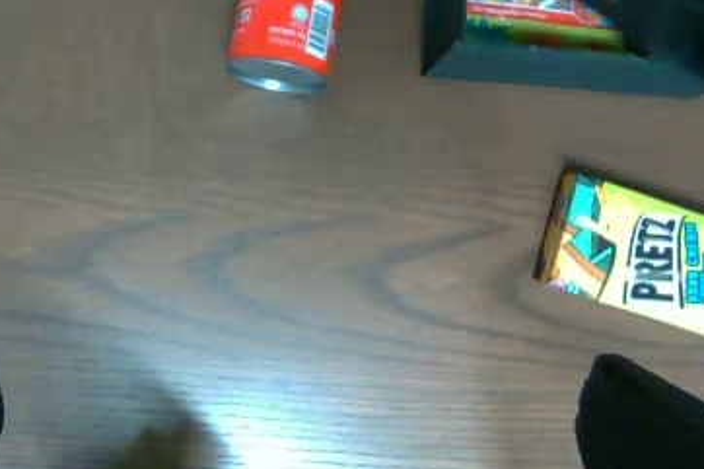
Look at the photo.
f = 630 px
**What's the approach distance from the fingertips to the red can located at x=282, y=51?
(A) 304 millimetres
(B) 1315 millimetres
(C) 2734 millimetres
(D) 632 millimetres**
(A) 304 millimetres

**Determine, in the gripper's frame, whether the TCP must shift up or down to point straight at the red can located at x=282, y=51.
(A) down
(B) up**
(A) down

